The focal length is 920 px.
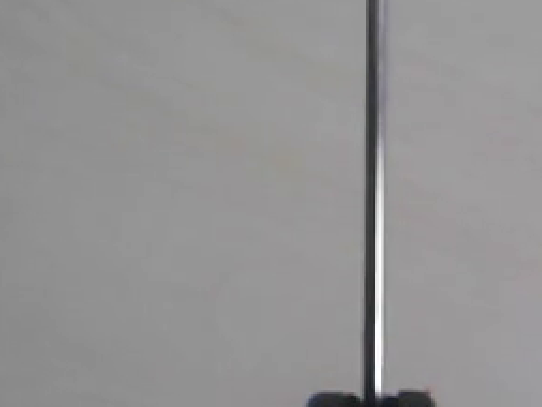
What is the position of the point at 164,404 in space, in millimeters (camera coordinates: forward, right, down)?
(297, -33, 63)

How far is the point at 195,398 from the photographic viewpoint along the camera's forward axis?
0.298 meters

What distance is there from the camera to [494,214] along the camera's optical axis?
30.0 centimetres

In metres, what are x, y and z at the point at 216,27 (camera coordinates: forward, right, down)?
(0.287, -0.016, -0.054)

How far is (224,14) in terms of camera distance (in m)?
0.287

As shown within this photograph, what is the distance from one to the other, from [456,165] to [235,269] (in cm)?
7.9

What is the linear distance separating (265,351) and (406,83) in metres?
0.097

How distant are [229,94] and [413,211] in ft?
0.229

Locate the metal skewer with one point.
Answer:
(376,74)

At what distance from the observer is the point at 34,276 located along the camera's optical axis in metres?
0.291

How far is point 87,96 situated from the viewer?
0.941ft

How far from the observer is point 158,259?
293 millimetres

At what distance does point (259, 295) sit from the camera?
29.6cm

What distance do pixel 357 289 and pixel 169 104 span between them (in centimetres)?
8.4

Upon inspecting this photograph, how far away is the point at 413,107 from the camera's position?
0.966ft
